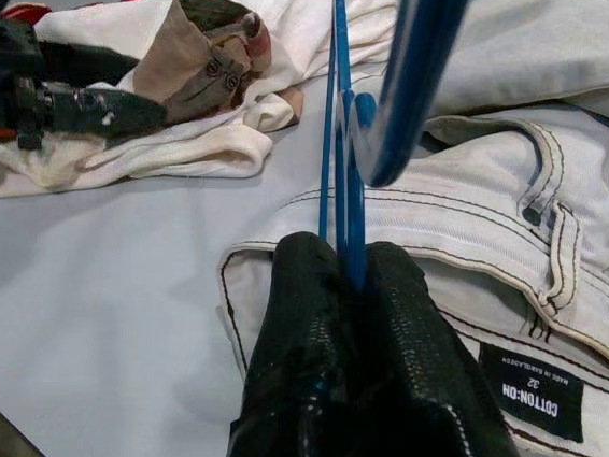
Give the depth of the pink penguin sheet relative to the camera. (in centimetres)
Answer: not found
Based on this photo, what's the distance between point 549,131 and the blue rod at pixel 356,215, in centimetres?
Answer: ~16.4 centimeters
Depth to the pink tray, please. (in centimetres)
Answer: not visible
